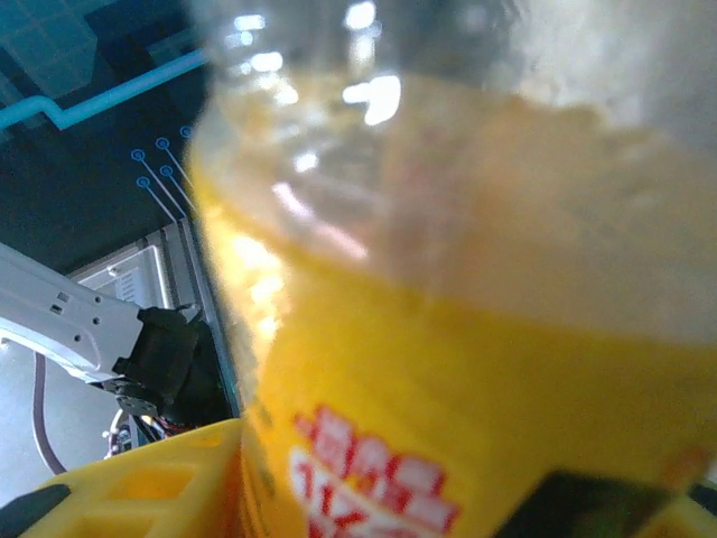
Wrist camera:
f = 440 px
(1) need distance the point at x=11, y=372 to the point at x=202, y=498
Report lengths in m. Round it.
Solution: approx 0.70 m
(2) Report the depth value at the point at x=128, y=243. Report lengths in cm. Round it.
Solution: 69 cm, roughly.
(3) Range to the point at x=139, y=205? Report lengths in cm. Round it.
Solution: I'd say 65 cm.
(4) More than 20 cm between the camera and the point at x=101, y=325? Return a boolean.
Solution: True
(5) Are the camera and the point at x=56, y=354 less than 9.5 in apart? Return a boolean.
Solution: False
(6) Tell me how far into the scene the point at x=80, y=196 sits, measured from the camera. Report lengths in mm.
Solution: I'd say 608 mm.
